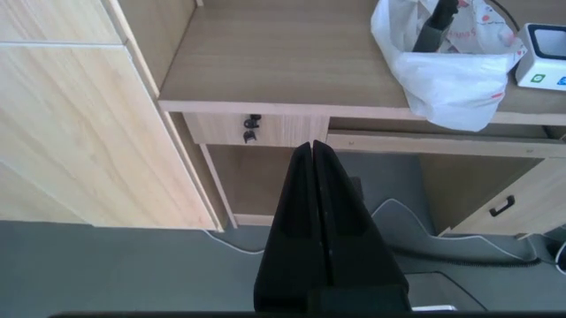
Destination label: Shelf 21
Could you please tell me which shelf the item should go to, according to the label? Shelf 21
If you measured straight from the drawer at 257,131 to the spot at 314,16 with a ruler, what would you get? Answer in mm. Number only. 326
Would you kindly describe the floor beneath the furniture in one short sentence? The floor is a plain, smooth grey surface.
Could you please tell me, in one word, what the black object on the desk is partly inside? Bag
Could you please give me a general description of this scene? The view shows a wooden desk with light wood furniture to its left, standing on a grey floor. A white plastic bag and a small white box rest on the desktop, and cables run along the floor below. A black gripper reaches in from the bottom of the view.
